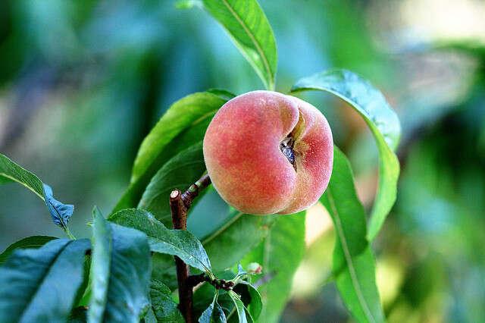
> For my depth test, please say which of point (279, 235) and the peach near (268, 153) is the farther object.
point (279, 235)
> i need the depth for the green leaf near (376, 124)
approx. 38.3 centimeters
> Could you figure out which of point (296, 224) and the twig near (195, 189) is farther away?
point (296, 224)
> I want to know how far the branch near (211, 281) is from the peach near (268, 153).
approx. 6.8 centimeters
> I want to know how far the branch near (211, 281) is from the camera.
approx. 34.1 centimeters
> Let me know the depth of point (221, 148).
approx. 32.9 centimeters
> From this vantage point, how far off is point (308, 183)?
approx. 34.4 centimeters
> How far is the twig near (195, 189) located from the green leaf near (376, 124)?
approx. 10.8 centimeters
